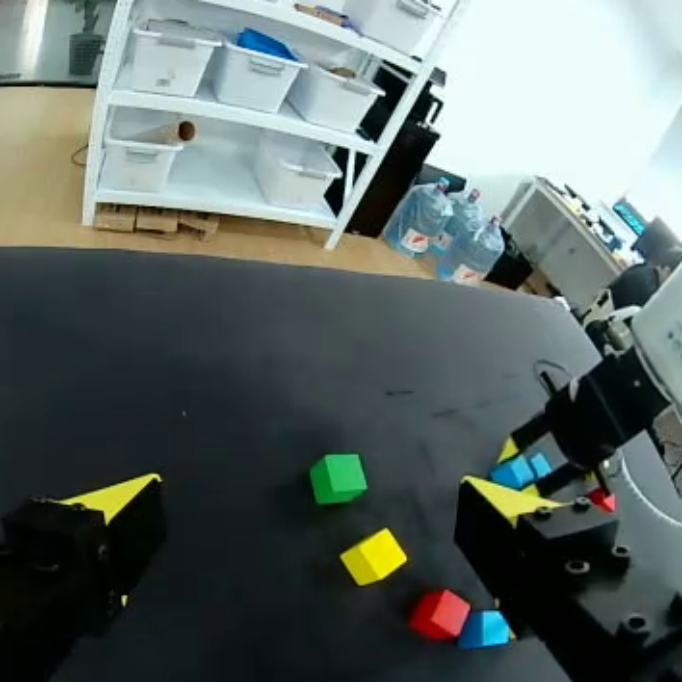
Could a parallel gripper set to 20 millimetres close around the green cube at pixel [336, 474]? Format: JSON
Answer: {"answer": false}
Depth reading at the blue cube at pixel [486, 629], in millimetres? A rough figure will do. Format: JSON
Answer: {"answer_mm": 231}
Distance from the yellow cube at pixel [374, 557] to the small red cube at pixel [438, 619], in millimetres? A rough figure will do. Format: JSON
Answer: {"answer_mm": 72}
